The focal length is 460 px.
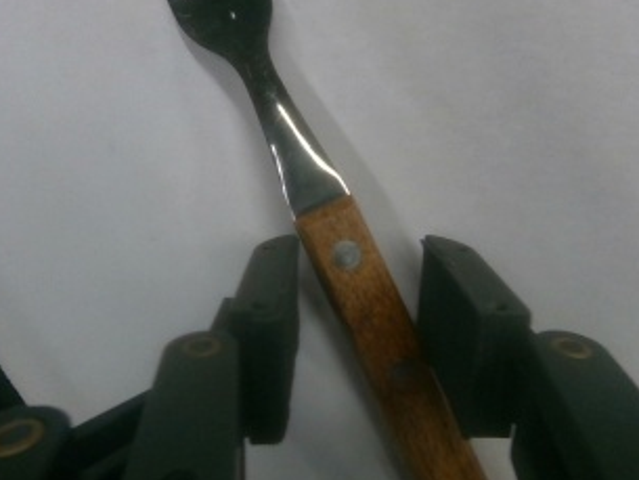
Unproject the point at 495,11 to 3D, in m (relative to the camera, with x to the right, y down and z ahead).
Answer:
(0.046, -0.059, 0.118)

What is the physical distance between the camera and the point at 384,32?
117 millimetres

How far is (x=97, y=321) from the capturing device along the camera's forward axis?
0.365 ft

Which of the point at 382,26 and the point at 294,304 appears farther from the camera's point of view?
the point at 382,26

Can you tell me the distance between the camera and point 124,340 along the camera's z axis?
0.111 meters

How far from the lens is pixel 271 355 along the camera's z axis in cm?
6.9

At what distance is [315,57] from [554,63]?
0.203 feet

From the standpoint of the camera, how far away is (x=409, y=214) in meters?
0.115

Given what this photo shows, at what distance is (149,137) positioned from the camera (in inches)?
4.49

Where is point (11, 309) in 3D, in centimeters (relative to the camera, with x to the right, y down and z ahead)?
(-7.5, 1.7, 11.1)

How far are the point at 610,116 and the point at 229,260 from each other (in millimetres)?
105

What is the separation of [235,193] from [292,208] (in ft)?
0.095

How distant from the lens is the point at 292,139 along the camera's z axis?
0.091m

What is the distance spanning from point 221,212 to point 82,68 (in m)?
0.051

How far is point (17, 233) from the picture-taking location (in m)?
0.112

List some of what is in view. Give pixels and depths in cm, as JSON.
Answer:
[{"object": "handle", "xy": [353, 277], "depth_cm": 8.8}]

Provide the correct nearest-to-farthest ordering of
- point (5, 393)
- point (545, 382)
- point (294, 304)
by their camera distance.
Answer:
point (545, 382), point (294, 304), point (5, 393)

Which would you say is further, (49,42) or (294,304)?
(49,42)
